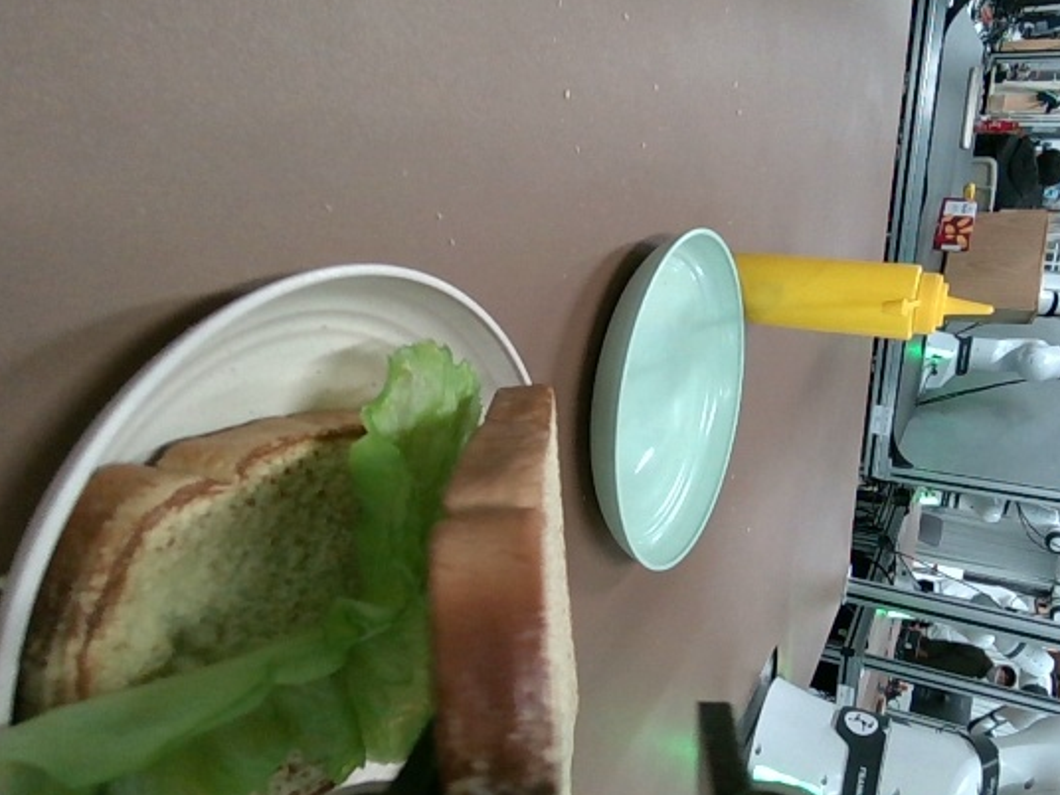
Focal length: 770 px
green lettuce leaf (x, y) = 380,564
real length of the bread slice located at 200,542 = 7.7 cm
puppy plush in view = 0
